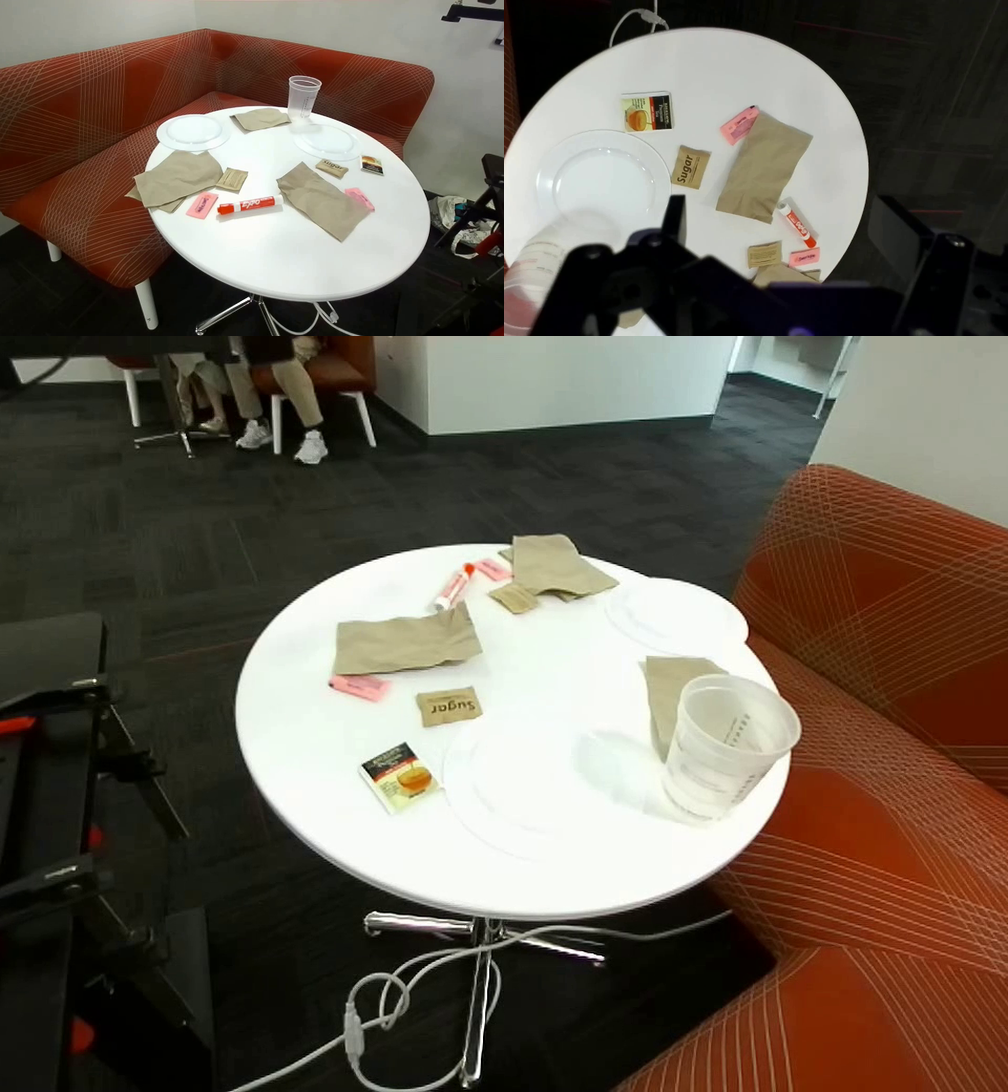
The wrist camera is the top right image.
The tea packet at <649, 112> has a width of 6cm.
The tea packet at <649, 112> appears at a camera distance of 47cm.
